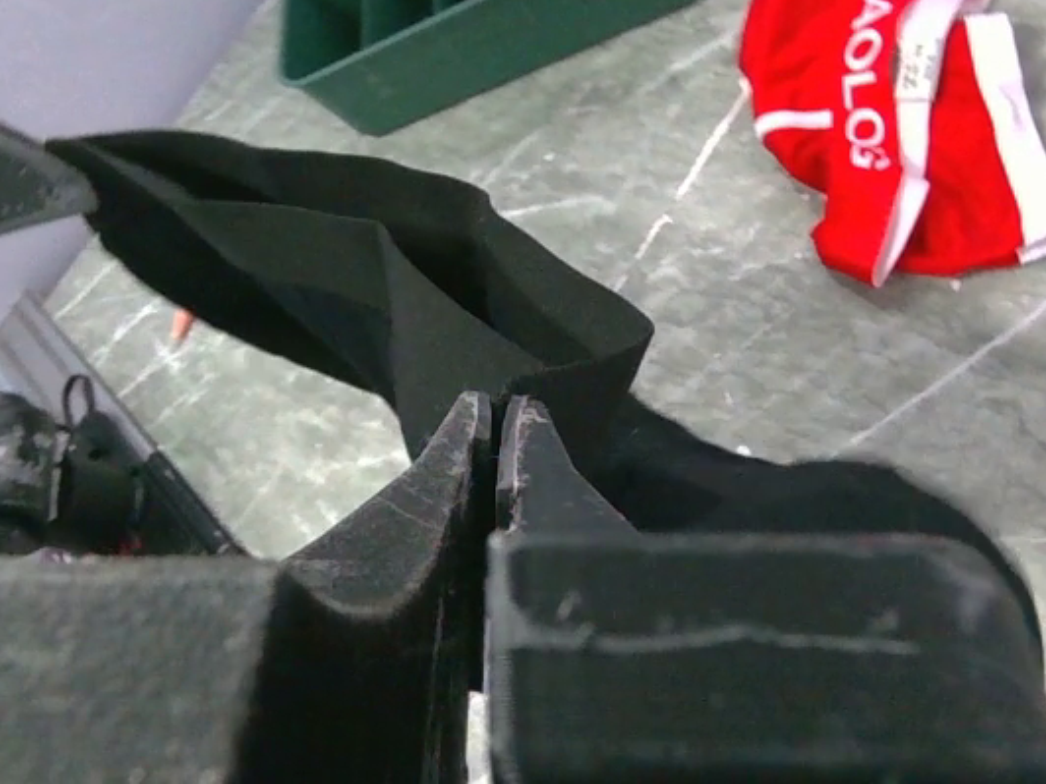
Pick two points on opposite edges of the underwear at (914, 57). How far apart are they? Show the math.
Actual size ~ 13.9 cm
Opposite edges: (742, 72), (1013, 50)
Apparent size = sqrt((1013 - 742)**2 + (72 - 50)**2) = 272 px
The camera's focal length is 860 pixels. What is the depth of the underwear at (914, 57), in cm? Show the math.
Depth = focal length * actual size / apparent size = 860 * 13.9 / 272 = 43.9 cm
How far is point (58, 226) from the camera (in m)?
0.78
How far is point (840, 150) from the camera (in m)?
0.42
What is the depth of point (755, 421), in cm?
43.4
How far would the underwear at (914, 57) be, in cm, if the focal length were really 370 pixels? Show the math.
Depth = focal length * actual size / apparent size = 370 * 13.9 / 272 = 18.9 cm
